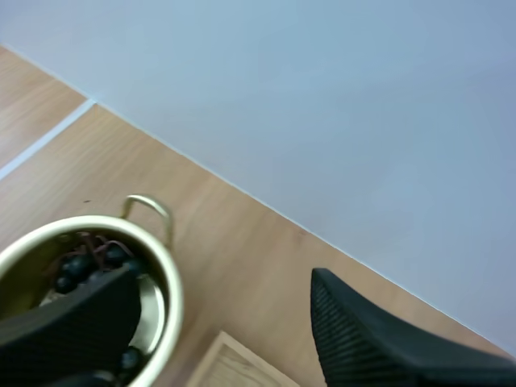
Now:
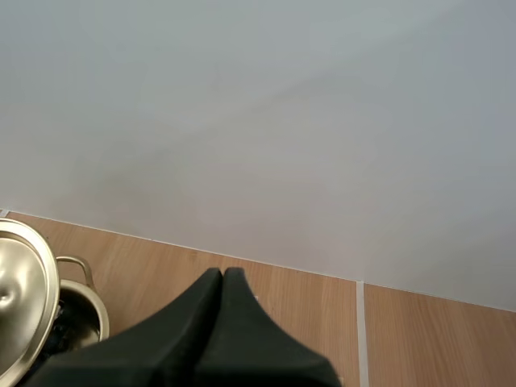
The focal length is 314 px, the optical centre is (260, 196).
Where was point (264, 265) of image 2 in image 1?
[390, 284]
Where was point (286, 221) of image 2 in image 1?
[481, 259]
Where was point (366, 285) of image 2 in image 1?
out of view
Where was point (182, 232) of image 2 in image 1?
[298, 205]
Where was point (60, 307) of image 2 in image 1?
[125, 262]
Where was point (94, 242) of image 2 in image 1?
[181, 175]
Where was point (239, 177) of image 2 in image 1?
[458, 176]
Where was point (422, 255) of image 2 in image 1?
out of view
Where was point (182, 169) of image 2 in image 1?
[358, 128]
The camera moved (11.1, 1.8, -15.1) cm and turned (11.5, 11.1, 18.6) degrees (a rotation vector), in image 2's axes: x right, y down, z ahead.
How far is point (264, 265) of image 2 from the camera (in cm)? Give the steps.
In image 1: (390, 284)
Lens distortion: small
With the camera's turn undone = (390, 284) rotated by (-11.5, -11.1, -18.6) degrees = (361, 309)
Shift in x = 361 − 264 = 97 px
Pixels from centre = 361 − 260 = 101 px
Depth = (focal length × move right − pixels from centre × move ahead) ÷ shift = (314 × 11.1 − 101 × (-15.1)) ÷ 97 = (3485.4 − (-1525.1)) ÷ 97 = 5010.5 ÷ 97 = 51.7 cm
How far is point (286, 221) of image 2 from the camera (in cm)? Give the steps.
In image 1: (481, 259)
Lens distortion: small
With the camera's turn undone = (481, 259) rotated by (-11.5, -11.1, -18.6) degrees = (424, 255)
Shift in x = 424 − 286 = 138 px
Pixels from centre = 424 − 260 = 164 px
Depth = (focal length × move right − pixels from centre × move ahead) ÷ shift = (314 × 11.1 − 164 × (-15.1)) ÷ 138 = (3485.4 − (-2476.4)) ÷ 138 = 5961.8 ÷ 138 = 43.2 cm
